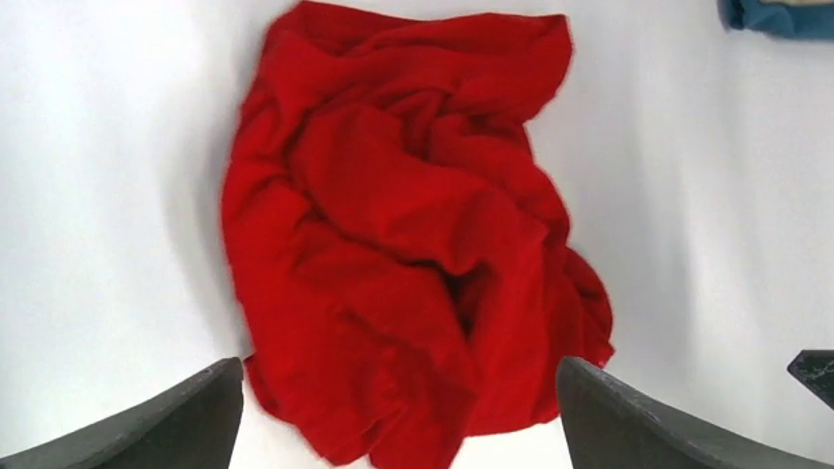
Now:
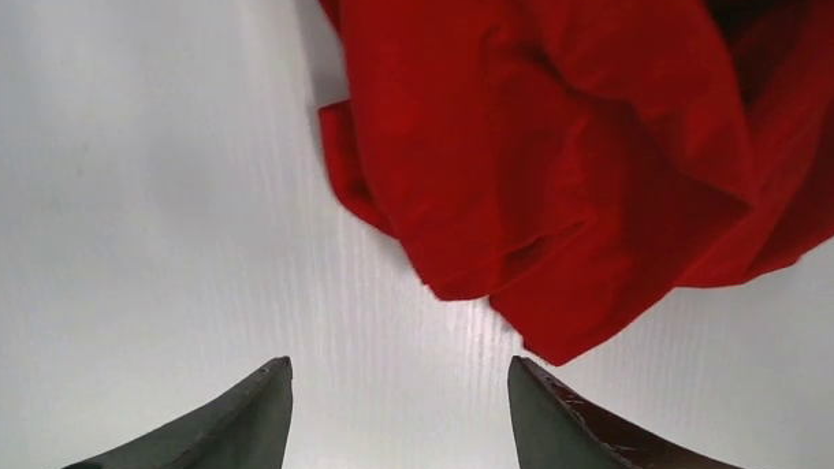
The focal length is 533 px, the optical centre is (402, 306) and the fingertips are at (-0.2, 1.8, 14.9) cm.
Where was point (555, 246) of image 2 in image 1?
[388, 425]
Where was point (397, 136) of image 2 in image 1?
[287, 373]
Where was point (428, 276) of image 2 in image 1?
[322, 452]
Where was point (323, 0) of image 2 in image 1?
[240, 300]
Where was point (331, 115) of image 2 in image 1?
[250, 363]
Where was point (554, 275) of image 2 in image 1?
[400, 441]
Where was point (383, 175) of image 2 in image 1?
[282, 396]
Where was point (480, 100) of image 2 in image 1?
[335, 343]
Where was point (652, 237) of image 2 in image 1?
[445, 413]
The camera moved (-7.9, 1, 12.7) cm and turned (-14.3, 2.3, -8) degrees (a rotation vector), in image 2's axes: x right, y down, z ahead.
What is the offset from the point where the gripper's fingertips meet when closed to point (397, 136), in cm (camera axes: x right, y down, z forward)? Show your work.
In image 1: (287, 373)
Lens distortion: small
With the camera's turn undone = (287, 373) rotated by (14.3, -2.3, 8) degrees = (265, 221)
Disparity in x = 265 - 397 = -132 px
Pixels from centre = 265 - 402 = -137 px
Depth = (focal length × move right - pixels from centre × move ahead) / disparity = (533 × (-7.9) - (-137) × 12.7) / (-132) = (-4210.7 - (-1739.9)) / (-132) = -2470.8 / (-132) = 18.7 cm
Right of the camera = (x - centre x) × depth / focal length = (397 - 402) × 18.7 / 533 = -0.2 cm
Down from the camera = (y - centre y) × depth / focal length = (136 - 306) × 18.7 / 533 = -6.0 cm
From the fingertips = (right, down, depth) - fingertips = (-0.2, -6.0, 18.7) - (-0.2, 1.8, 14.9) = (0.0, -7.8, 3.8) cm
Between the fingers? no
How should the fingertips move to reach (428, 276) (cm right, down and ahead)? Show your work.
In image 1: (322, 452)
Lens distortion: small
With the camera's turn undone = (322, 452) rotated by (14.3, -2.3, 8) degrees = (293, 303)
Disparity in x = 293 - 428 = -135 px
Pixels from centre = 293 - 402 = -109 px
Depth = (focal length × move right - pixels from centre × move ahead) / disparity = (533 × (-7.9) - (-109) × 12.7) / (-135) = (-4210.7 - (-1384.3)) / (-135) = -2826.4 / (-135) = 20.9 cm
Right of the camera = (x - centre x) × depth / focal length = (428 - 402) × 20.9 / 533 = 1.0 cm
Down from the camera = (y - centre y) × depth / focal length = (276 - 306) × 20.9 / 533 = -1.2 cm
From the fingertips = (right, down, depth) - fingertips = (1.0, -1.2, 20.9) - (-0.2, 1.8, 14.9) = (1.2, -3.0, 6.0) cm
Between the fingers? no
